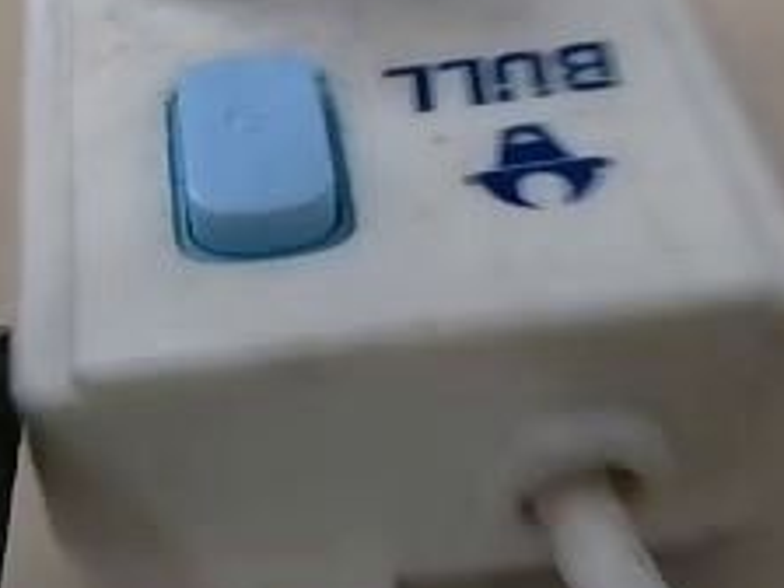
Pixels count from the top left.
Prompt: Tell me the width of the pale blue switch located at (260, 190) in the real world. [centimetres] Reply in plain English.
Response: Probably around 1.1 centimetres.

